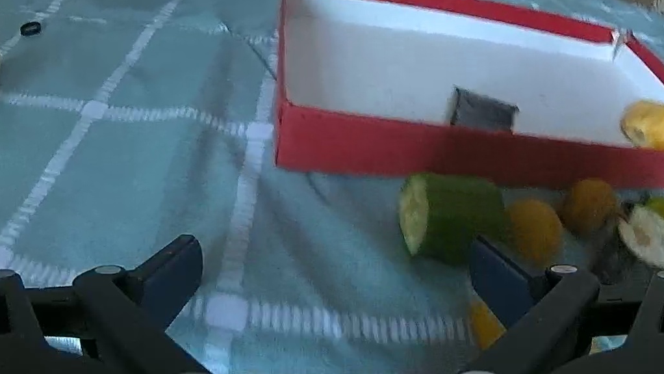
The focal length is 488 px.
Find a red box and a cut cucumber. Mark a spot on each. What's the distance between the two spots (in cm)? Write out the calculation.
Red box: pixel (472, 143), depth ≈ 21.1 cm
Cut cucumber: pixel (453, 223), depth ≈ 16.8 cm
Offset in the image plane ≈ 3.3 cm
Depth offset = 21.1 - 16.8 = 4.3 cm
Distance = √(offset in the image plane² + depth offset²) = √(3.3² + 4.3²) = 5.4 cm
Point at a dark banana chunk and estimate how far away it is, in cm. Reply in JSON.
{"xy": [652, 237], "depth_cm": 16.7}
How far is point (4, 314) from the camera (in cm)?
7.6
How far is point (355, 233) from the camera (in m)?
0.191
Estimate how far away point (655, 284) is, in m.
0.082
